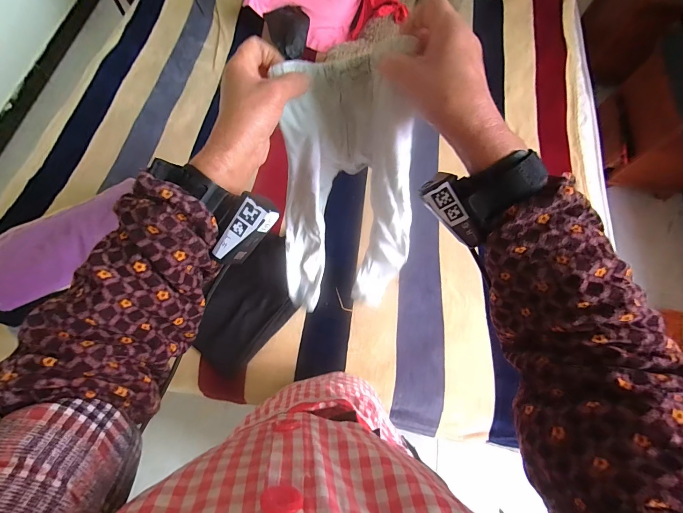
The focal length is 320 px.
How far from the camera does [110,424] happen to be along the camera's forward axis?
9.26 inches

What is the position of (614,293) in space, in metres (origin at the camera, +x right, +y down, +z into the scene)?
(0.195, 0.026, 0.230)

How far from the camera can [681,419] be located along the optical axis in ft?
0.642

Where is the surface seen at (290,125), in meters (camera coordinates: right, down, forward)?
(-0.052, -0.133, 0.329)

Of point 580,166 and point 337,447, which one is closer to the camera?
point 337,447

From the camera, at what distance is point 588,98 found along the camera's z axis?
114.3 cm

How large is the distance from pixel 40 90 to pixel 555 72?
2327 millimetres

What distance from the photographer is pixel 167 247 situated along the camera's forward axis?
0.860 ft

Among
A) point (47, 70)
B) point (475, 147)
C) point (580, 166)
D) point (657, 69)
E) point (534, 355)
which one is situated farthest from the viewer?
point (47, 70)

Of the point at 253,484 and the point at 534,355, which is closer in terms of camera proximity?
the point at 253,484

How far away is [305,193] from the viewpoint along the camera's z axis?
1.476 ft

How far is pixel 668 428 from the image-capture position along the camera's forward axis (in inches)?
7.56

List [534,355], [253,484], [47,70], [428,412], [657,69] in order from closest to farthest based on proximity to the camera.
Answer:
[253,484], [534,355], [428,412], [657,69], [47,70]

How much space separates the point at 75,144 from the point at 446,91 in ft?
3.967

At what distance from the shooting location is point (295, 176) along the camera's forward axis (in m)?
0.415

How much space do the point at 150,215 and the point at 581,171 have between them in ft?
4.003

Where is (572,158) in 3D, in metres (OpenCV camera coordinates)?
(0.752, -0.318, 1.053)

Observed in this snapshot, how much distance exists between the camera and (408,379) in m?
0.823

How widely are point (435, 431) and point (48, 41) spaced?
242.6 cm

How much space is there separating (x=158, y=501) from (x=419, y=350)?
0.718 meters

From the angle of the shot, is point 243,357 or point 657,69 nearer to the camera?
point 243,357

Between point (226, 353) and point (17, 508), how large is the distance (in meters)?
0.653

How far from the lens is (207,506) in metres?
0.193
